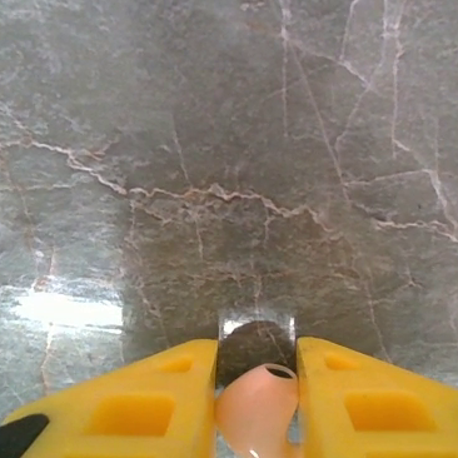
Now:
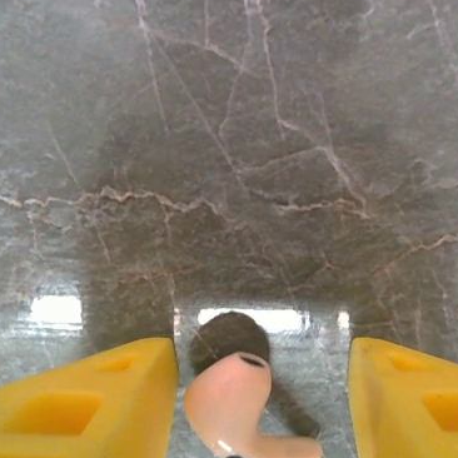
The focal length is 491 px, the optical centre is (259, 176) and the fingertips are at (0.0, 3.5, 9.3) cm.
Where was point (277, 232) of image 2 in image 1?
[369, 245]
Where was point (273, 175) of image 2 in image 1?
[377, 191]
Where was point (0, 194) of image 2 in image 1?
[107, 180]
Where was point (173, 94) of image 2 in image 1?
[299, 102]
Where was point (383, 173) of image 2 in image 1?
out of view
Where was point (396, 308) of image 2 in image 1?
out of view
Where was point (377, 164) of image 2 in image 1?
out of view
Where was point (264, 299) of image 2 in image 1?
[344, 309]
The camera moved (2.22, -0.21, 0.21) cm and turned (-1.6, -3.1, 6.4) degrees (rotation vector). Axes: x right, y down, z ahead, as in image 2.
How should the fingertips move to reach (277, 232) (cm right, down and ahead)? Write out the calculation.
In image 1: (369, 245)
Lens distortion: small
Corrected for the turn = (369, 245) rotated by (1.6, 3.1, -6.4) degrees = (403, 218)
Disparity in x = 403 - 277 = 126 px
Pixels from centre = 403 - 259 = 144 px
Depth = (focal length * move right - pixels from centre * move ahead) / disparity = (491 * 2.22 - 144 * 0.21) / 126 = (1090.02 - 30.24) / 126 = 1059.78 / 126 = 8.4 cm
Right of the camera = (x - centre x) * depth / focal length = (277 - 259) * 8.4 / 491 = 0.3 cm
Down from the camera = (y - centre y) * depth / focal length = (232 - 176) * 8.4 / 491 = 1.0 cm
From the fingertips = (right, down, depth) - fingertips = (0.3, 1.0, 8.4) - (0.0, 3.5, 9.3) = (0.3, -2.5, -0.9) cm
Would the fingertips close on that exact spot? no
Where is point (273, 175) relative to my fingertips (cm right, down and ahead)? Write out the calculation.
In image 1: (377, 191)
Lens distortion: small
Corrected for the turn = (377, 191) rotated by (1.6, 3.1, -6.4) degrees = (406, 162)
Disparity in x = 406 - 273 = 133 px
Pixels from centre = 406 - 259 = 147 px
Depth = (focal length * move right - pixels from centre * move ahead) / disparity = (491 * 2.22 - 147 * 0.21) / 133 = (1090.02 - 30.87) / 133 = 1059.15 / 133 = 8.0 cm
Right of the camera = (x - centre x) * depth / focal length = (273 - 259) * 8.0 / 491 = 0.2 cm
Down from the camera = (y - centre y) * depth / focal length = (175 - 176) * 8.0 / 491 = 0.0 cm
From the fingertips = (right, down, depth) - fingertips = (0.2, 0.0, 8.0) - (0.0, 3.5, 9.3) = (0.2, -3.5, -1.3) cm
Would the fingertips close on that exact spot? no
